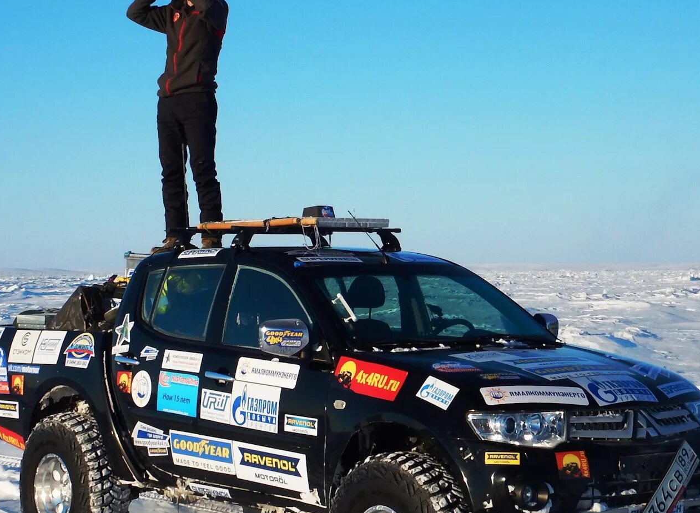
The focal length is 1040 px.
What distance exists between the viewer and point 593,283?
46187mm

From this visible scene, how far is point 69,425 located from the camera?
632 centimetres

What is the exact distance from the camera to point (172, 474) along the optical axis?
591cm

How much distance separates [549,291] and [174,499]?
3091cm

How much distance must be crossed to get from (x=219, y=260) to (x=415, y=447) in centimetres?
185

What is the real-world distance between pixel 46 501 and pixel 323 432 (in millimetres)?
2380

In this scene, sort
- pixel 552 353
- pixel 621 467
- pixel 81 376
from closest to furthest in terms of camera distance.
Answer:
1. pixel 621 467
2. pixel 552 353
3. pixel 81 376

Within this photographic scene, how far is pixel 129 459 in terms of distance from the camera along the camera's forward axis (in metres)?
6.13

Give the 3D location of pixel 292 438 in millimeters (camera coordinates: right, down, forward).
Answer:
(-284, 902, 5148)

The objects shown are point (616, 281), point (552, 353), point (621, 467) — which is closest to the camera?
point (621, 467)

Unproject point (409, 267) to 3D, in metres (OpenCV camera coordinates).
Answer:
(0.34, 0.07, 5.99)

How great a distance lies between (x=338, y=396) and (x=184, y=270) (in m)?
1.75

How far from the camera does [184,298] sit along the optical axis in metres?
6.17

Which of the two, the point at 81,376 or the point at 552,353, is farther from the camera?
the point at 81,376

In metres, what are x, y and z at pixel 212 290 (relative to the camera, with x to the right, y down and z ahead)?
(-0.79, 0.19, 5.99)

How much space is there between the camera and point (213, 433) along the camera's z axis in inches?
220

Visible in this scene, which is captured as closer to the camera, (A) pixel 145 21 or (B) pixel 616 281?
(A) pixel 145 21

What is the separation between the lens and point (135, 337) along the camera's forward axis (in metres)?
6.28

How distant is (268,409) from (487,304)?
1518 millimetres

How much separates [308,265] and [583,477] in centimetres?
192

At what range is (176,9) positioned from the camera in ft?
26.6

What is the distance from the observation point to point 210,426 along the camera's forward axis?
18.4ft
